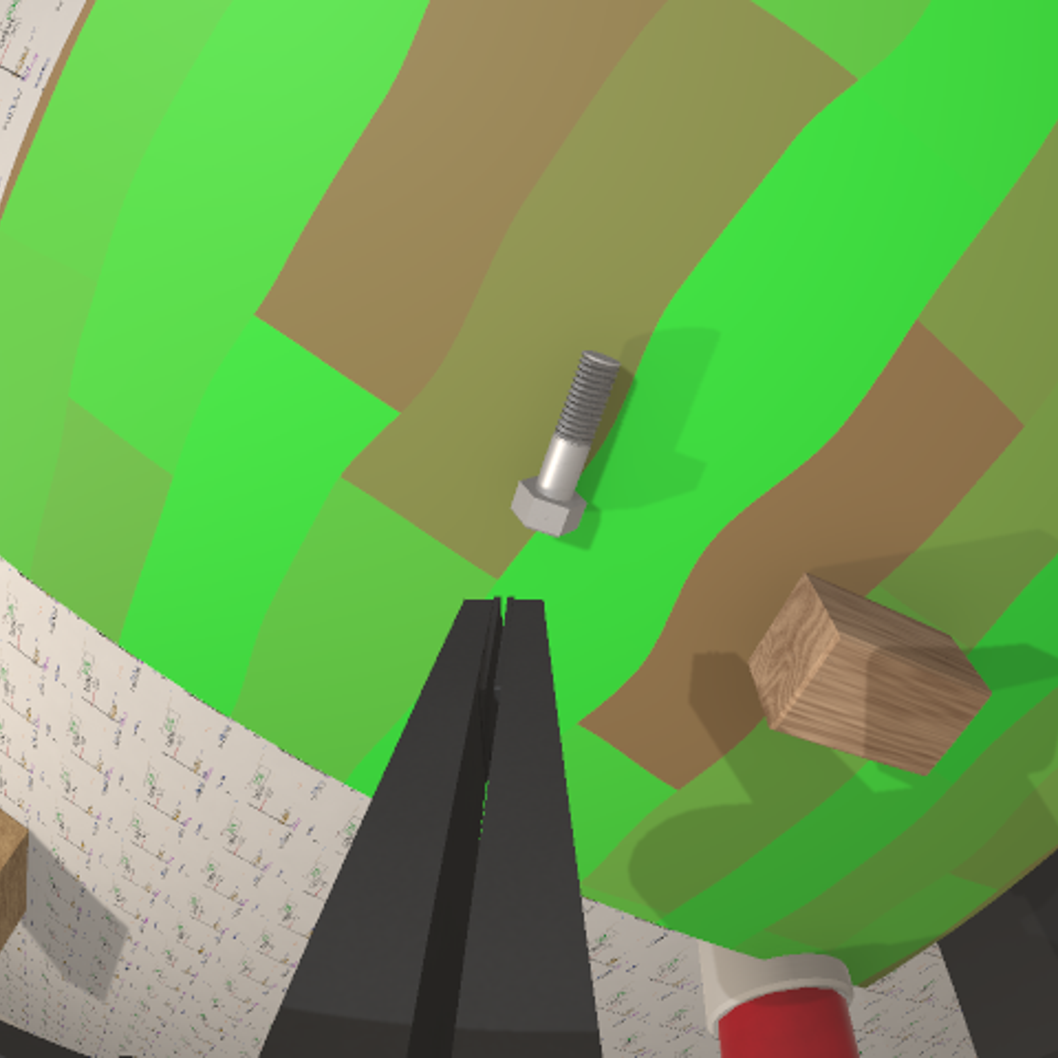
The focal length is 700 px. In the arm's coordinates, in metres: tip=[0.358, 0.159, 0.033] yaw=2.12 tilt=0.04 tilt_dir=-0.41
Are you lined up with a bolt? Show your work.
Bolt: at (567, 452)
Spot straight below the gripper: (542, 450)
Error right in the picture ≈ 0.008 m
Error up in the picture ≈ 0.004 m
Picture right, in the arm's axes = (cos(yaw), sin(yaw)) = (cos(2.12), sin(2.12)) = (-0.522, 0.853)
Picture up, in the arm's axes = (-sin(yaw), cos(yaw)) = (-0.853, -0.522)
Move = error right * picture right + error up * picture up = 0.008 * (-0.522, 0.853) + 0.004 * (-0.853, -0.522) = (-0.008, 0.005) m
Goal = tip + move = (0.358, 0.159) + (-0.008, 0.005) = (0.350, 0.164) m
Length of the move = sqrt((-0.008)^2 + 0.005^2) = 0.009 m
Lined up (within 0.02 m)? 0.009 < 0.02, so yes
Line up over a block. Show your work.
Block: at (865, 677)
Spot straight below the gripper: (542, 450)
Error right in the picture ≈ 0.102 m
Error up in the picture ≈ -0.058 m
Picture right, in the arm's axes = (cos(yaw), sin(yaw)) = (cos(2.12), sin(2.12)) = (-0.522, 0.853)
Picture up, in the arm's axes = (-sin(yaw), cos(yaw)) = (-0.853, -0.522)
Move = error right * picture right + error up * picture up = 0.102 * (-0.522, 0.853) + (-0.058) * (-0.853, -0.522) = (-0.004, 0.117) m
Goal = tip + move = (0.358, 0.159) + (-0.004, 0.117) = (0.354, 0.276) m
Length of the move = sqrt((-0.004)^2 + 0.117^2) = 0.117 m
Lined up already (within 0.02 m)? 0.117 >= 0.02, so no
